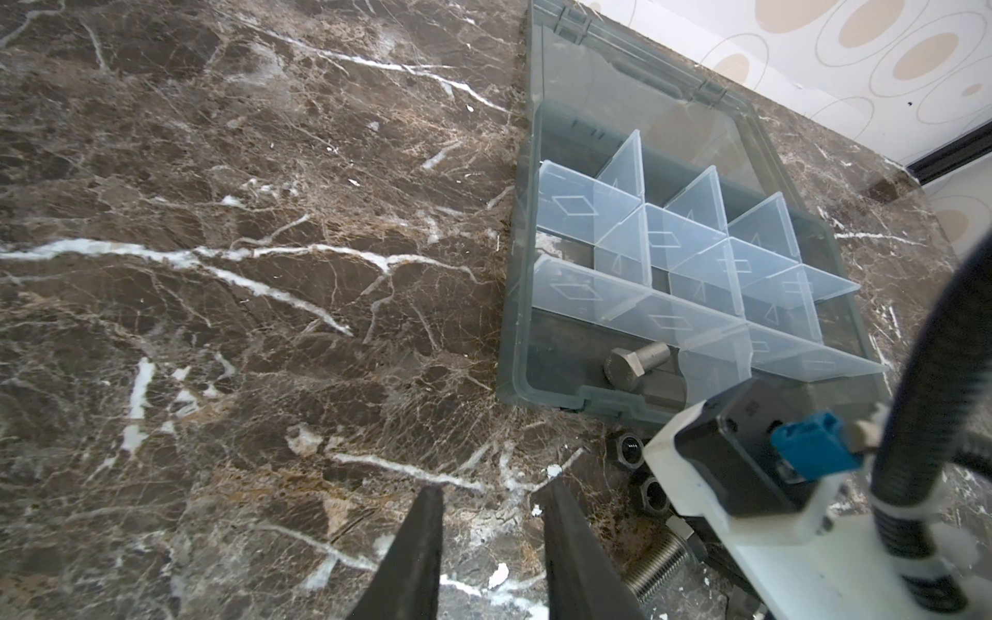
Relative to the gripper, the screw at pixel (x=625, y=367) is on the right.
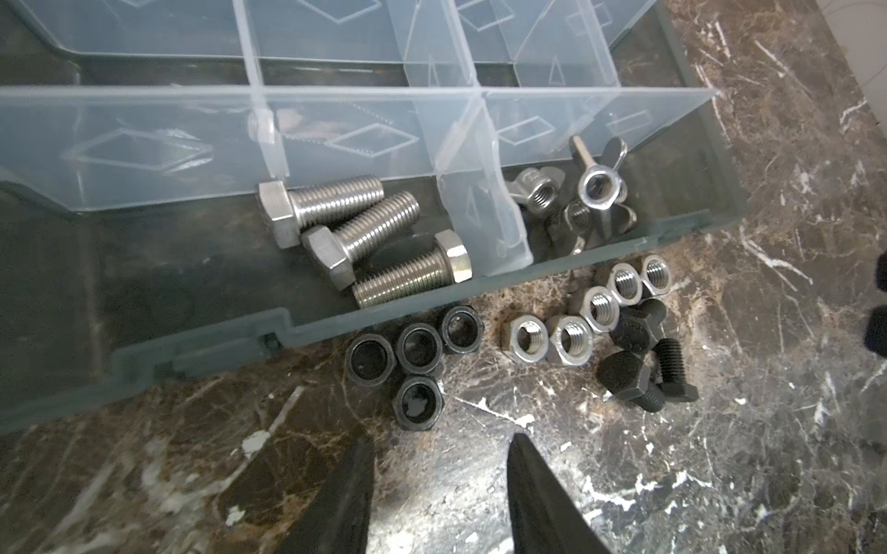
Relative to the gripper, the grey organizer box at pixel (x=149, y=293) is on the left.
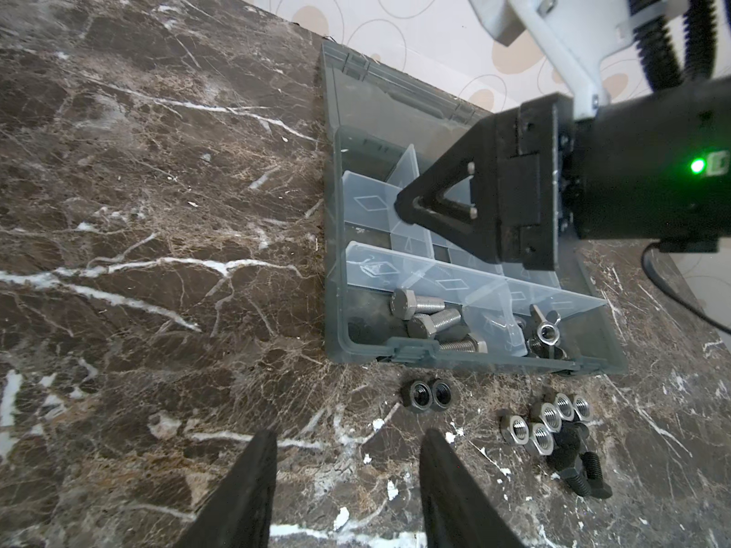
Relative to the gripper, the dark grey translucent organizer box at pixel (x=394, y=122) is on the right.
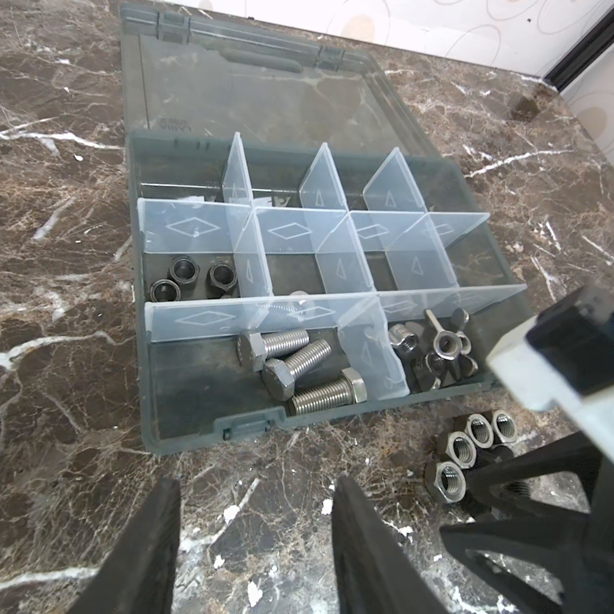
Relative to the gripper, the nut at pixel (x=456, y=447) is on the right.
